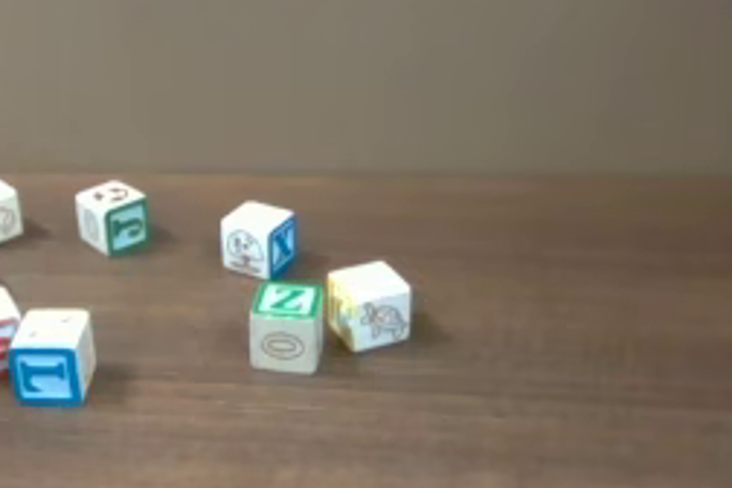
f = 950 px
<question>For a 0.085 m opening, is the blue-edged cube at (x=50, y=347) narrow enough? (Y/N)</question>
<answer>Y</answer>
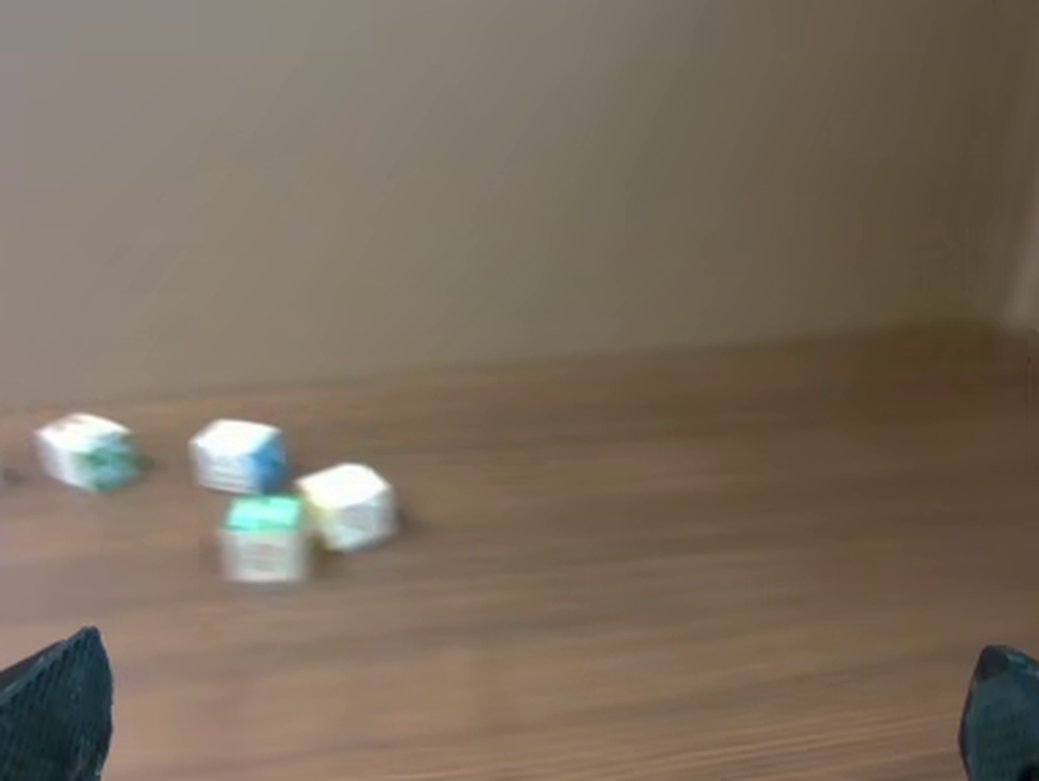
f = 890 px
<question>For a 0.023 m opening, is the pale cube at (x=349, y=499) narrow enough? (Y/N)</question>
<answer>N</answer>
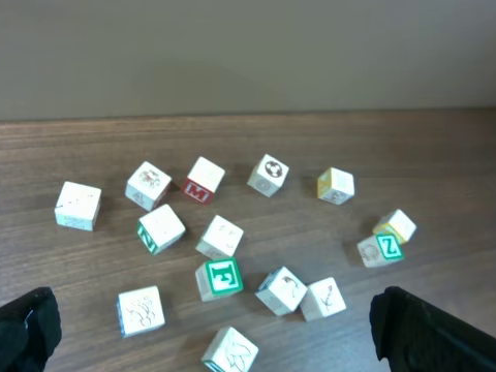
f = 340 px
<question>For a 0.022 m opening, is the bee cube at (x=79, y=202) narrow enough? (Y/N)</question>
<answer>N</answer>
